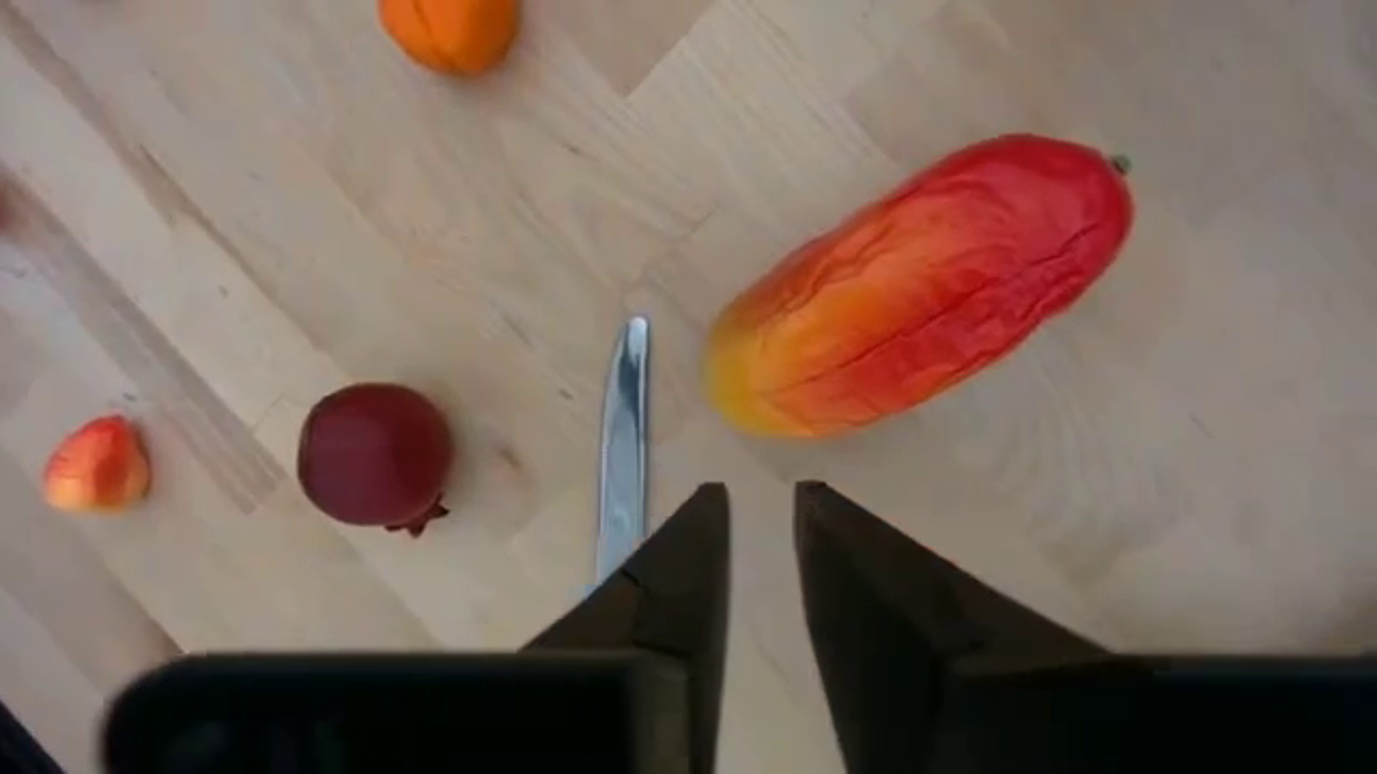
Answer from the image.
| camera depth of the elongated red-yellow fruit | 165 millimeters |
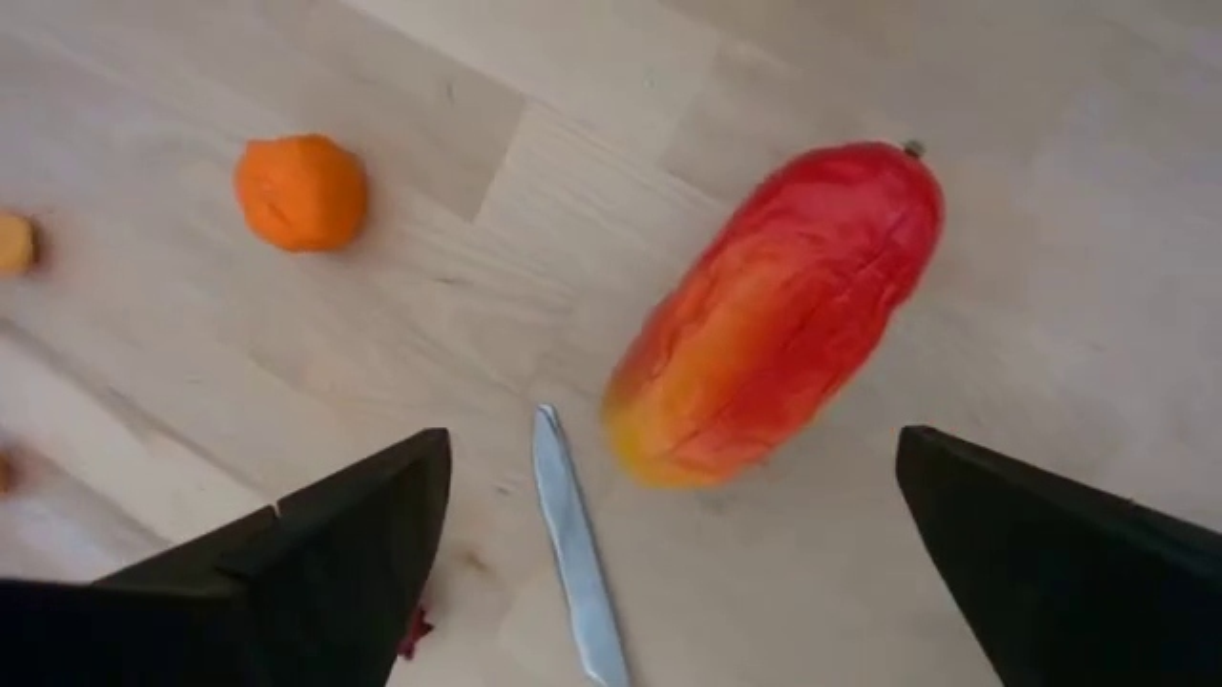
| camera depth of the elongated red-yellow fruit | 151 millimeters |
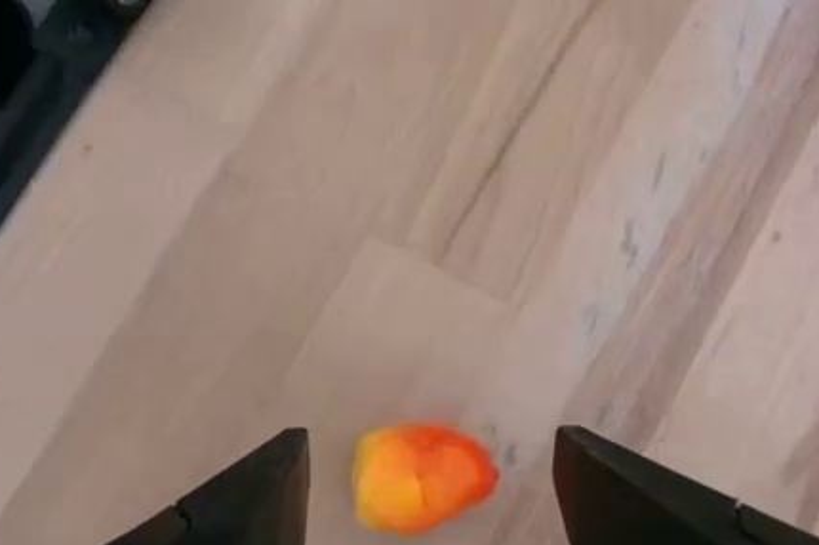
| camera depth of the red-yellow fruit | 139 millimeters |
